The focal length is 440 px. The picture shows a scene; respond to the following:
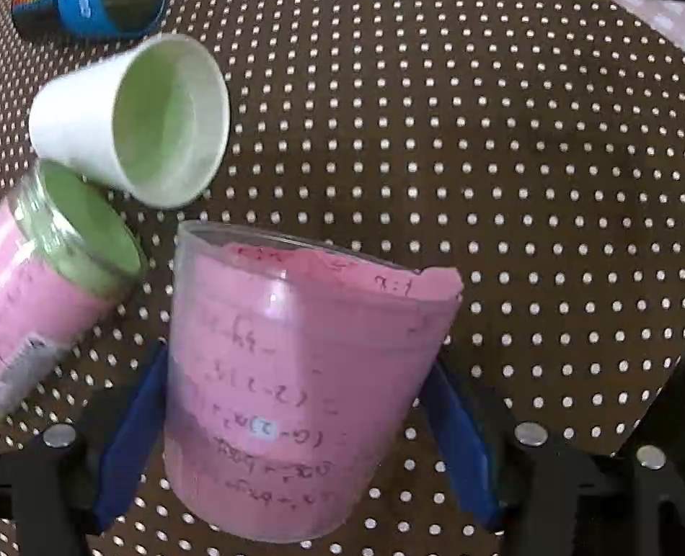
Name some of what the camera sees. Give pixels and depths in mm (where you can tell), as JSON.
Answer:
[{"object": "brown dotted tablecloth", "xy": [433, 76], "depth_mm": 199}, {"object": "pink-and-green jar", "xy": [15, 307], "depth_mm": 125}, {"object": "white paper cup", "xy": [138, 123]}]

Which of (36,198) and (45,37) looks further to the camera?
(45,37)

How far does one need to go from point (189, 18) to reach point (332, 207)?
0.175 meters

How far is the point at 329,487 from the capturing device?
0.092 m

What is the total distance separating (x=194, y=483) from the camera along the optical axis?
0.093 m

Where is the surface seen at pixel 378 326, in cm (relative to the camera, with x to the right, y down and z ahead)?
(0.7, 0.9, 8.5)

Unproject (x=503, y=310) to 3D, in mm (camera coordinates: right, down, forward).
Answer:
(63, 13, 167)

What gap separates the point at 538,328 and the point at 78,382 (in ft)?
0.663

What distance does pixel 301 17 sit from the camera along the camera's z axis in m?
0.224

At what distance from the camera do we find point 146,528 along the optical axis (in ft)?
0.516

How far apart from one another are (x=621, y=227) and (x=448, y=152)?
0.085 metres

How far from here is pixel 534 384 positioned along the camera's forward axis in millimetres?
155

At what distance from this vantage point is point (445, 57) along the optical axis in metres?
0.201

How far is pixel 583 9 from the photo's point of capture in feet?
0.650

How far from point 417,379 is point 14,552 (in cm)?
24.0

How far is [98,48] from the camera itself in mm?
250

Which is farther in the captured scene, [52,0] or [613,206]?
[52,0]

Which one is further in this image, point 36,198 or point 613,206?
point 613,206
